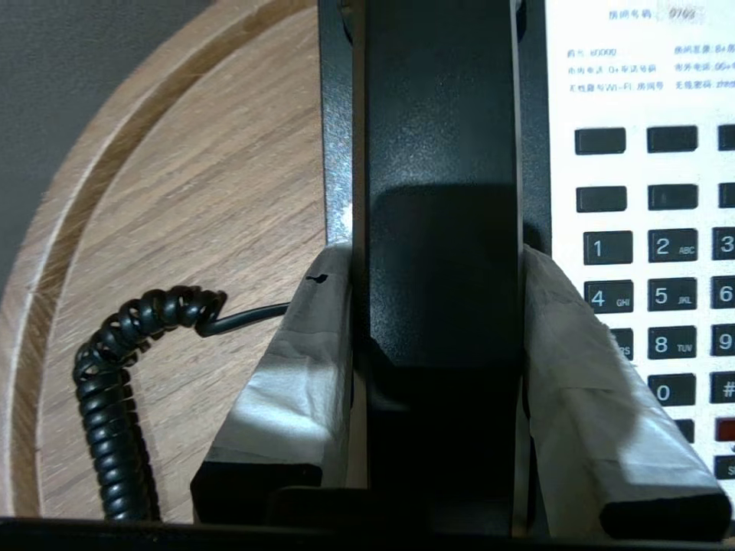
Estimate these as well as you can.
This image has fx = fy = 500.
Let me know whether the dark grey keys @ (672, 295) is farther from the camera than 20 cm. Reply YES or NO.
NO.
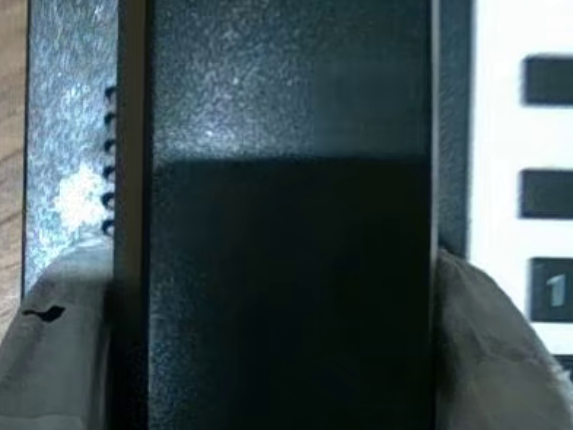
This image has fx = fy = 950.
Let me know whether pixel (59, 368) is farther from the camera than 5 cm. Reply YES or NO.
YES.
